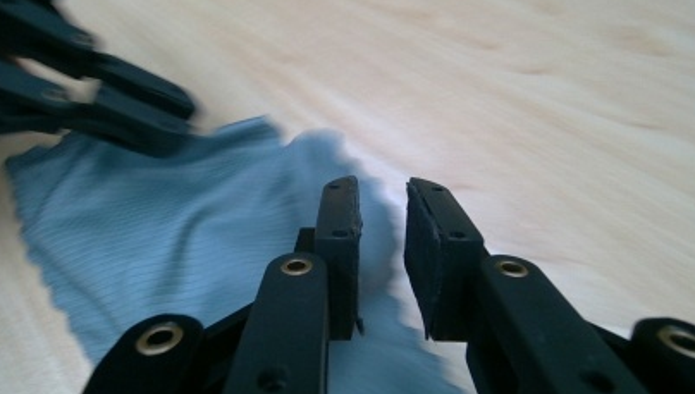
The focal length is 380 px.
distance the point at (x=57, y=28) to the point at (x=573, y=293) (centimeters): 23.2
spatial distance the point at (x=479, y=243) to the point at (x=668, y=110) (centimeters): 19.7
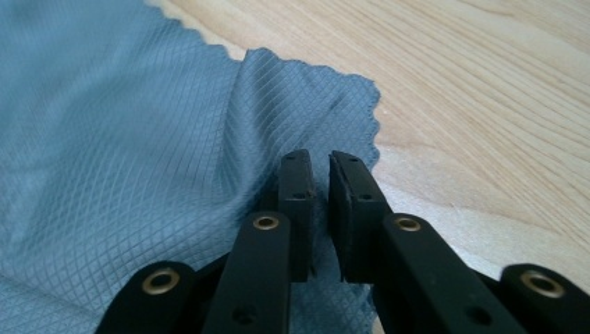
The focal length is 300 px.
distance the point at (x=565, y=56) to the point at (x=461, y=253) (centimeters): 12.0
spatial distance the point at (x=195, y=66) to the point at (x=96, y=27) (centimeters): 5.0
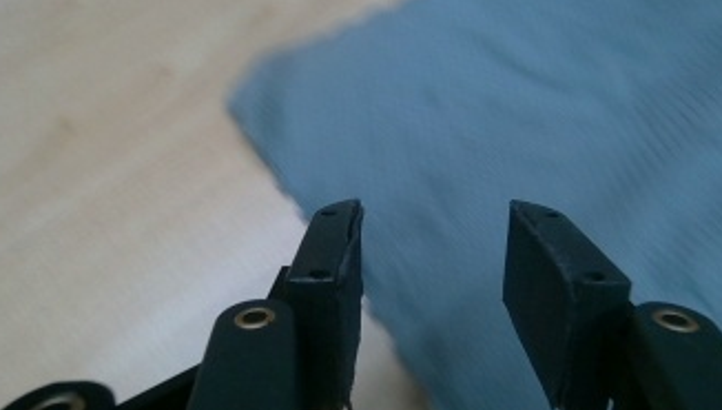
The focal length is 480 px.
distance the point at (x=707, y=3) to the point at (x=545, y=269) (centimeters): 16.2
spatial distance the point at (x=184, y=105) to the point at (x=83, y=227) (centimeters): 5.7
